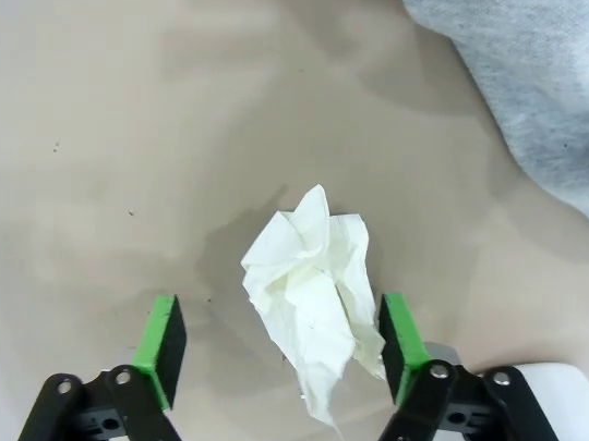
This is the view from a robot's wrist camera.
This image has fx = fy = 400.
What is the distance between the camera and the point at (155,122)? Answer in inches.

About 4.7in

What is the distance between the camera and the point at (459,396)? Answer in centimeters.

About 9.0cm

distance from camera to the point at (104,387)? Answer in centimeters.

About 9.2cm

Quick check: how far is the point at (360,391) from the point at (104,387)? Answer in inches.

About 4.9in

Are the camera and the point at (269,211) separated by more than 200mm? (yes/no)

No

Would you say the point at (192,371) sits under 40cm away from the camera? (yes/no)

Yes

